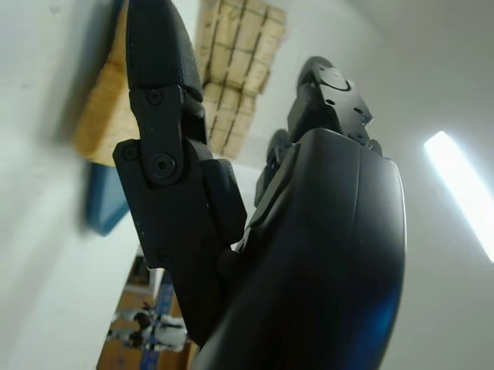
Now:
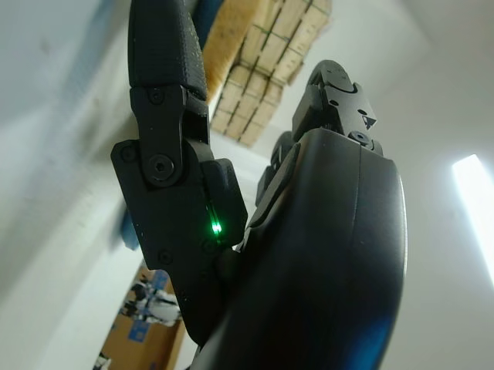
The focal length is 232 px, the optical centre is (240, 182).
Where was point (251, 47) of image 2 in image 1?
[218, 64]
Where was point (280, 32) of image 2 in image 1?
[243, 47]
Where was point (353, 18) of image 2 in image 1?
[308, 24]
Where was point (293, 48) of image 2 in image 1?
[258, 60]
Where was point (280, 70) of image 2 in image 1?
[250, 81]
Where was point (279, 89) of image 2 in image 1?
[252, 99]
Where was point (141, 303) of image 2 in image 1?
[146, 331]
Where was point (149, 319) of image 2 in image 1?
[157, 347]
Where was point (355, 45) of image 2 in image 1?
[315, 48]
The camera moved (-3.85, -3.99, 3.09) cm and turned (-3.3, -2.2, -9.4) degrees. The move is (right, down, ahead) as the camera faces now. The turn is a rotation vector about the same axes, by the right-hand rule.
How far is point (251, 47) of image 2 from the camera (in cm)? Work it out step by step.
Match in image 1: (218, 64)
Lens distortion: small
Corrected for the turn = (218, 64) rotated by (3.3, 2.2, 9.4) degrees = (248, 46)
Disparity in x = 248 - 251 = -3 px, too small to triangulate
Depth by eye ≈ 323.9 cm
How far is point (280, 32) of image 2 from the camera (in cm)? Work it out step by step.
Match in image 1: (243, 47)
Lens distortion: small
Corrected for the turn = (243, 47) rotated by (3.3, 2.2, 9.4) degrees = (276, 31)
Disparity in x = 276 - 280 = -4 px, too small to triangulate
Depth by eye ≈ 298.4 cm
